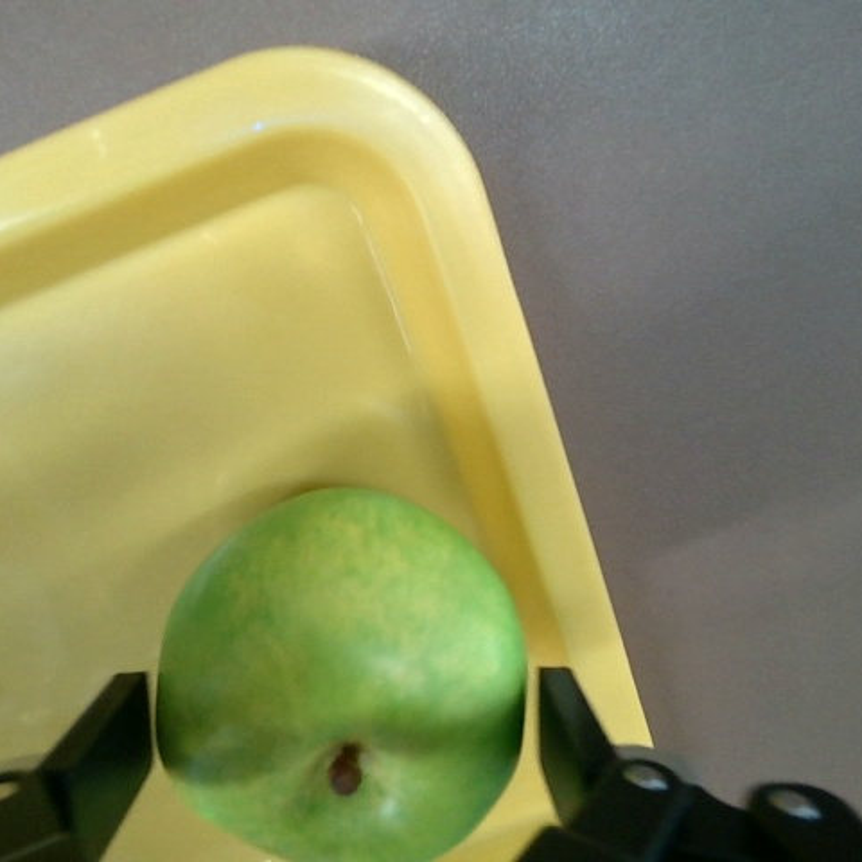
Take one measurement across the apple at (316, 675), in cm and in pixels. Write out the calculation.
True size ≈ 7.5 cm
Endpoints: (158, 675), (527, 675)
Apparent size = 527 − 158 = 369 px
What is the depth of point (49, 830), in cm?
9.3
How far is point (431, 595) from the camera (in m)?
0.136
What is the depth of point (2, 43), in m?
0.147
